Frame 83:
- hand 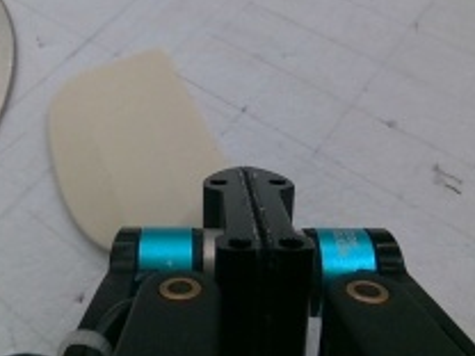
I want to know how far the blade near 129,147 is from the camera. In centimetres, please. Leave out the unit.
13.4
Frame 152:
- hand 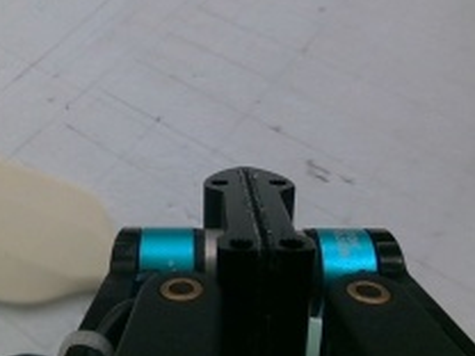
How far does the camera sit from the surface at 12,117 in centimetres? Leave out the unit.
16.8
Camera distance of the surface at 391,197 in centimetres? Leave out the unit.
15.7
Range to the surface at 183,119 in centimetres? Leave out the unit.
17.1
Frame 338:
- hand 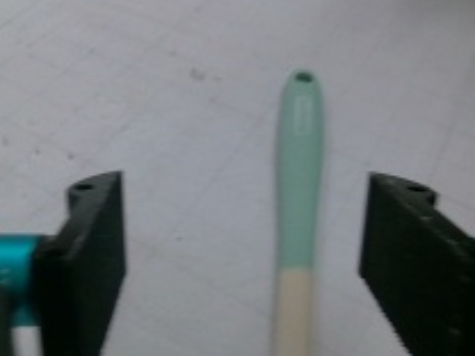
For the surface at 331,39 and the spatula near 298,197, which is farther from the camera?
surface at 331,39
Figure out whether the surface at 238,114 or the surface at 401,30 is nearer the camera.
surface at 238,114
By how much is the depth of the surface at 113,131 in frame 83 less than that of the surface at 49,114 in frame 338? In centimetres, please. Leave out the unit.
7.7
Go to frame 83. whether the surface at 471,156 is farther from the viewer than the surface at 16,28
No.
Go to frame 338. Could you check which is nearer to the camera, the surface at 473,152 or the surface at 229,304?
surface at 229,304
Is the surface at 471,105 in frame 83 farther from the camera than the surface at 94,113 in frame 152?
No.
